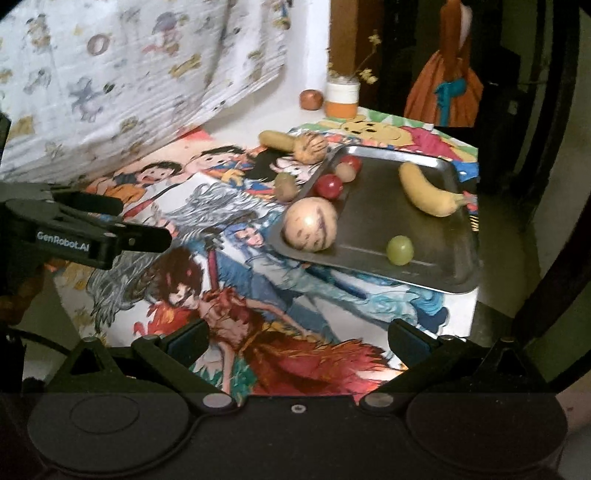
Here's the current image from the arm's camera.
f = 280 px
**If the green grape at pixel (400, 250) slid steadily rightward across the picture while the striped round fruit at pixel (310, 148) stayed put, would their side-to-side gap shrink at first?
[a] yes
[b] no**
b

**When the large pale round fruit at pixel (310, 223) is pulled away from the green grape at pixel (400, 250), which side of the large pale round fruit at pixel (310, 223) goes first, right or left?
[a] right
[b] left**
b

**Is the sign of range_to(the green grape at pixel (400, 250)) minus range_to(the striped round fruit at pixel (310, 148)) positive or negative?
[a] positive
[b] negative**
b

**If the ratio of the length of the large pale round fruit at pixel (310, 223) to the length of the green grape at pixel (400, 250) were reported as less than 1, would that be an error?
[a] no
[b] yes**
b

**If the yellow banana at pixel (425, 192) were exchanged with the large pale round fruit at pixel (310, 223), would the yellow banana at pixel (425, 192) have to travel leftward in the camera's view?
[a] yes
[b] no**
a

**If you numbered the greenish banana at pixel (275, 139) and the yellow banana at pixel (425, 192) from right to left, which would get number 1: the yellow banana at pixel (425, 192) or the greenish banana at pixel (275, 139)?
[a] the yellow banana
[b] the greenish banana**
a

